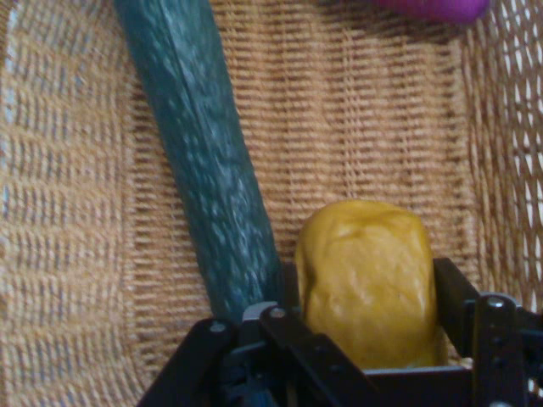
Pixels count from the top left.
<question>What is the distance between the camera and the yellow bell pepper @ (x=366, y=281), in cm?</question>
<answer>16.7 cm</answer>
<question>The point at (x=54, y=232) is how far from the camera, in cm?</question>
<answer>24.1 cm</answer>
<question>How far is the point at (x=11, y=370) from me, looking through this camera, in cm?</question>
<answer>21.7 cm</answer>
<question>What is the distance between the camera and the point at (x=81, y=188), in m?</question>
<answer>0.251 m</answer>
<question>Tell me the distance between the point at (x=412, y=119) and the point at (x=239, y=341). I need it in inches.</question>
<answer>5.9 in</answer>
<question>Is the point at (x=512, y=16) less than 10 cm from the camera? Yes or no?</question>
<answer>No</answer>
